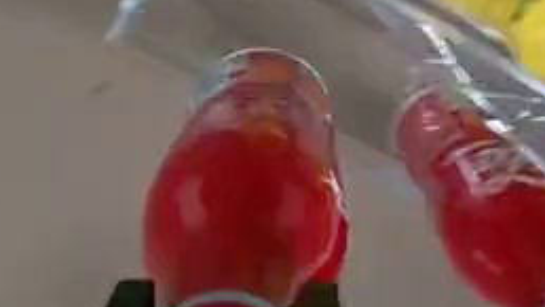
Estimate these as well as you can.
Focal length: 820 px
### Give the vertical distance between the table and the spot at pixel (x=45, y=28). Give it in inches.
About 0.0in

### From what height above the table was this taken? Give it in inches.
About 22.1in

